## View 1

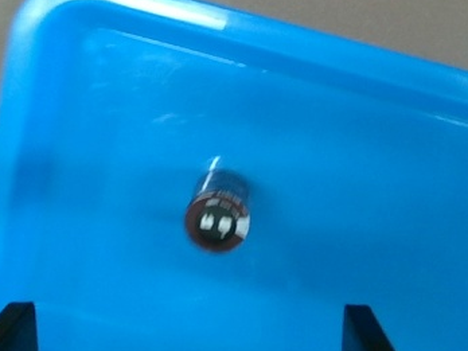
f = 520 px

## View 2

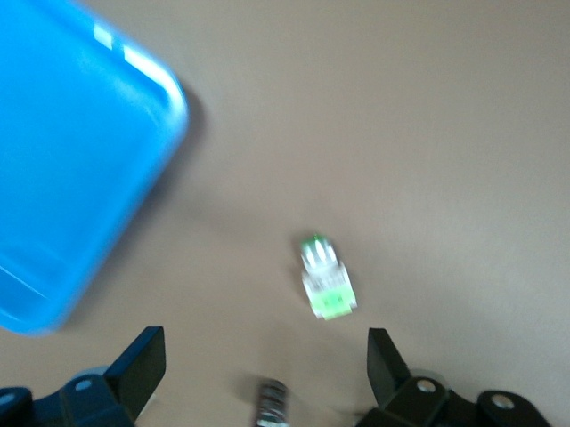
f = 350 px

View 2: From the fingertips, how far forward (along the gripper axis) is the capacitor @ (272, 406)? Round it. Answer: Approximately 12 cm.
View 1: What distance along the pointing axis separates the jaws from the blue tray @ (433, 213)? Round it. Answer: Something like 12 cm.
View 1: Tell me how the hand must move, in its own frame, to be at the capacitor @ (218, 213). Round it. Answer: Move the gripper 1 cm to the right, 2 cm up and 8 cm forward.
